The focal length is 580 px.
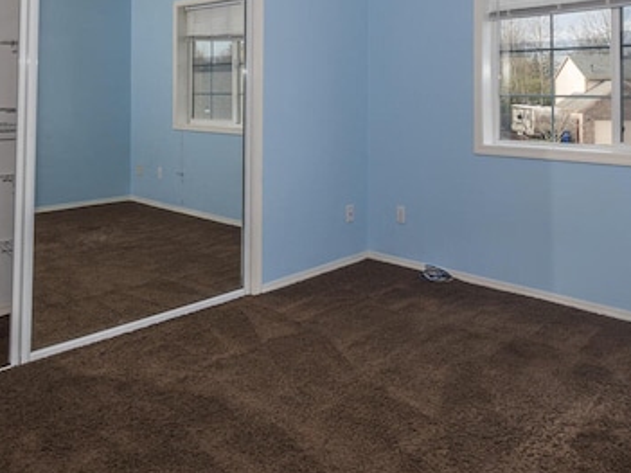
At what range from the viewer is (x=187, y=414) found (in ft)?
7.77

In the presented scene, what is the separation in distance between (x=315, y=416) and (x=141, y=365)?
921 millimetres

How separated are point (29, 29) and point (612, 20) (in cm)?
307

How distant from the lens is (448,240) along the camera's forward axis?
3.96 meters

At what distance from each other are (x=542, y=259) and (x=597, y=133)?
830 mm

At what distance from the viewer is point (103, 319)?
3.25 metres

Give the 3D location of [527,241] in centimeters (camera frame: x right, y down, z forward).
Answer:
(132, 2, 356)

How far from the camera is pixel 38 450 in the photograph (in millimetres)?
2161

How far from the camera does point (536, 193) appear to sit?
3475 millimetres

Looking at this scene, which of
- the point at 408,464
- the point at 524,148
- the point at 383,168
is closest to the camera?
the point at 408,464

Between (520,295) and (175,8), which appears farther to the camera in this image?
(175,8)

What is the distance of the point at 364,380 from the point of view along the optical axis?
260cm

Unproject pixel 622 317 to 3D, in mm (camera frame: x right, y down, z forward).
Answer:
(1718, 439, 3225)

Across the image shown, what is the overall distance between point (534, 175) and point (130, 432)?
2587 mm

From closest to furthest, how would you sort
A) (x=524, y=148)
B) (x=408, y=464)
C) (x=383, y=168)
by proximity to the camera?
(x=408, y=464)
(x=524, y=148)
(x=383, y=168)

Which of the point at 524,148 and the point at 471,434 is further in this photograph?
the point at 524,148

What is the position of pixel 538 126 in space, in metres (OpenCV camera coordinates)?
(1.44, -0.71, 3.60)

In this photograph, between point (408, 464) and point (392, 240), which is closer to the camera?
point (408, 464)

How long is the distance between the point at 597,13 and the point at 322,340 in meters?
2.44

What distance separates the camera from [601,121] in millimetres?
3322

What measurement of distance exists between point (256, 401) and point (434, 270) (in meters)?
1.88

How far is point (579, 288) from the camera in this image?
11.1ft

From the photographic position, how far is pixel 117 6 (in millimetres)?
4450
